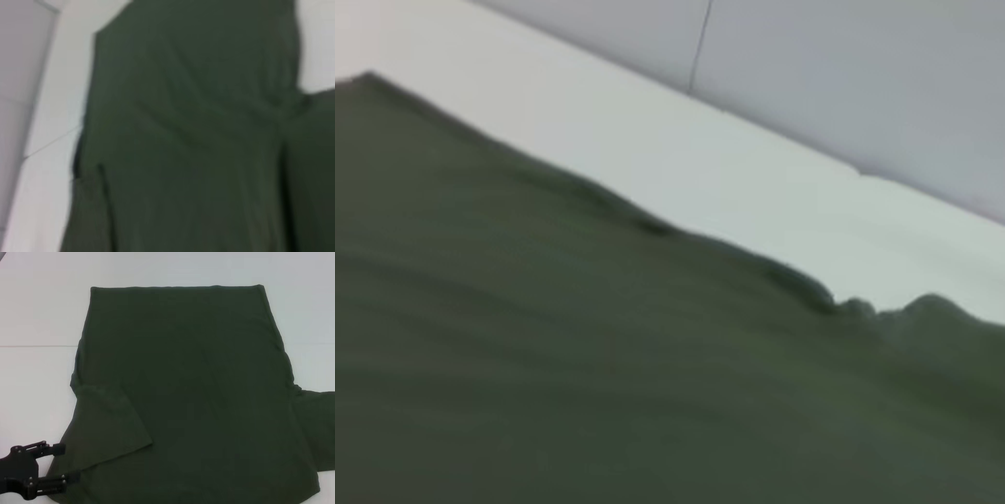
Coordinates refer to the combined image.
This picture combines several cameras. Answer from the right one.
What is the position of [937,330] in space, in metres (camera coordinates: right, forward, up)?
(0.150, 0.652, -0.044)

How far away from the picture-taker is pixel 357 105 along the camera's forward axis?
782mm

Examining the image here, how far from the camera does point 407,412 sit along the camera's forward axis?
1.475 feet

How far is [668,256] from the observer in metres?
0.670

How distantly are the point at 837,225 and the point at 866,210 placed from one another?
0.062 m

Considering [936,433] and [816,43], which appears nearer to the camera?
[936,433]

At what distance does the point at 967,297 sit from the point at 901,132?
25.5cm

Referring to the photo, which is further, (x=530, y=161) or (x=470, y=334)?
(x=530, y=161)

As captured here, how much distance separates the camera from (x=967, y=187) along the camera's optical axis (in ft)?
3.048

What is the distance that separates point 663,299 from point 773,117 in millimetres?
442

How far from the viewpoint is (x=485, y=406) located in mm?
467

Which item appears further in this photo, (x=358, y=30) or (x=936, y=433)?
(x=358, y=30)

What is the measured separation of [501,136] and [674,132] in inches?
6.84

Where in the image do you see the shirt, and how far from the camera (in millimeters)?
(590,473), 437 millimeters

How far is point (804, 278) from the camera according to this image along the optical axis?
2.178ft

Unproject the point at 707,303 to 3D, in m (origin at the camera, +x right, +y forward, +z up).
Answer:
(0.020, 0.619, -0.027)

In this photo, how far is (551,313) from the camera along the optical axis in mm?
562

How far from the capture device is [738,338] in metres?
0.586
